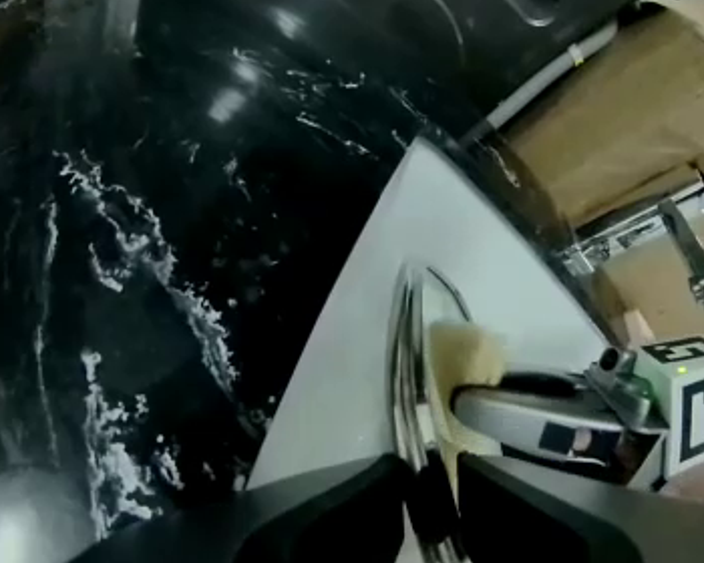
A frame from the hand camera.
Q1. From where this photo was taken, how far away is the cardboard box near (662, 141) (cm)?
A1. 18.8

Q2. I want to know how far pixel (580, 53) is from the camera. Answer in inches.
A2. 10.7

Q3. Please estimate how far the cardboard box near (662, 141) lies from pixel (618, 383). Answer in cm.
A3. 25.1

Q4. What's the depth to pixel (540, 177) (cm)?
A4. 31.3

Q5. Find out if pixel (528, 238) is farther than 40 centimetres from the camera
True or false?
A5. false

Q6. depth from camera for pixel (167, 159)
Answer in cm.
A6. 8.2

